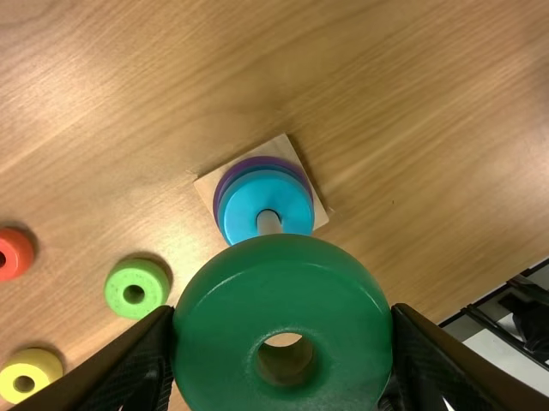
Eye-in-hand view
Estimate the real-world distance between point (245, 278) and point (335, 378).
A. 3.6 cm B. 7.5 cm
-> A.
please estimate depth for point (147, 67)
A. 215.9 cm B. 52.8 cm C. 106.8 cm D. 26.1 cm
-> D.
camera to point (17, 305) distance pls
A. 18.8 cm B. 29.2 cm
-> B.
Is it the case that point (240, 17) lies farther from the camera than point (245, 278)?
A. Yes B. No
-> A.
